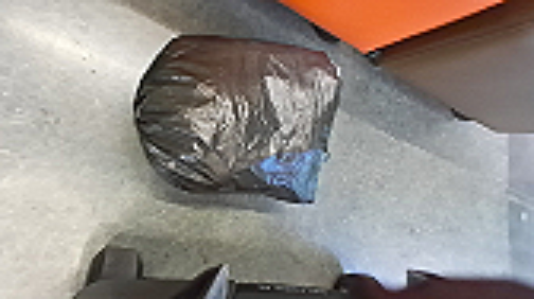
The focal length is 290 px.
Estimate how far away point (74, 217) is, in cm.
51.6
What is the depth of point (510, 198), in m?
1.285
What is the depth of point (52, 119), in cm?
50.1
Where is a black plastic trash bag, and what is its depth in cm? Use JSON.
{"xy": [224, 103], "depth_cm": 43.2}
